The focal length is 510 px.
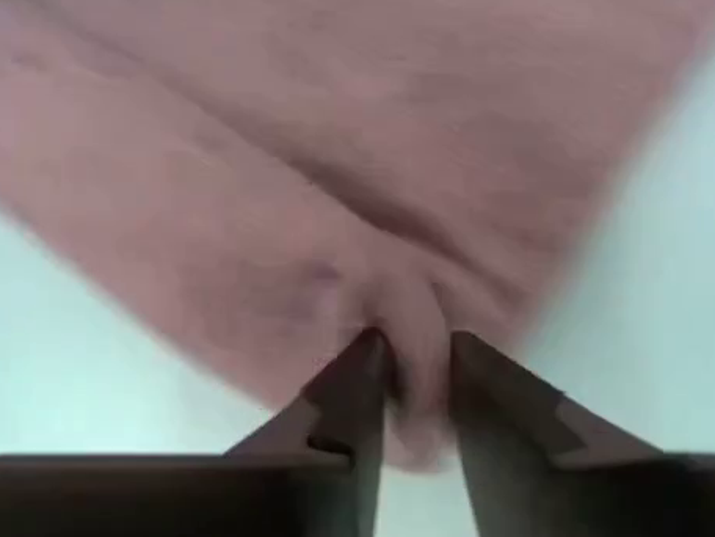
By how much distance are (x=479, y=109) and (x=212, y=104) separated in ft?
0.254

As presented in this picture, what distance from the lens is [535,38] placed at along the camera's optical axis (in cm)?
12.5

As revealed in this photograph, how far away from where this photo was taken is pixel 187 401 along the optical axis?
0.181 metres

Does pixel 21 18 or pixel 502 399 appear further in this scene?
pixel 21 18

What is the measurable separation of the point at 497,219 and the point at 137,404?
147 mm

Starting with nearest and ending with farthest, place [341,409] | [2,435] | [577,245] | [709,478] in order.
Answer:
1. [709,478]
2. [341,409]
3. [577,245]
4. [2,435]

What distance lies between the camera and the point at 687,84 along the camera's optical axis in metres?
0.118

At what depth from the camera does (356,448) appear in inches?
2.74

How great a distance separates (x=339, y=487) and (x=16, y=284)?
0.671ft

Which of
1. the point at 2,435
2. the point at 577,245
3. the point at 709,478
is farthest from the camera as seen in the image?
the point at 2,435

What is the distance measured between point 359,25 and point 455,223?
0.198ft

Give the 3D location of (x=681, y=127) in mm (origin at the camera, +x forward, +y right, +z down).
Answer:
(120, 78, -34)

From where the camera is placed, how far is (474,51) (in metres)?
0.130

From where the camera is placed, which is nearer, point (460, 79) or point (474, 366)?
point (474, 366)

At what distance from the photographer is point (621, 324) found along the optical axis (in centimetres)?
12.8

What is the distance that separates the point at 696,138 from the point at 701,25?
26 mm

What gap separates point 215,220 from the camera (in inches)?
6.05

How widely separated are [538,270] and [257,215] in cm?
8.0

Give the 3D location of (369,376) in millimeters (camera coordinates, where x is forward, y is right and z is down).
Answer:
(83, 2, 18)

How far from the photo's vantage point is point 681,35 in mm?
116

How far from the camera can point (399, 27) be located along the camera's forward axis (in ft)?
0.443

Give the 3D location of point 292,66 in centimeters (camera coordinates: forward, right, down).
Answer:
(14.3, -1.8, -5.7)
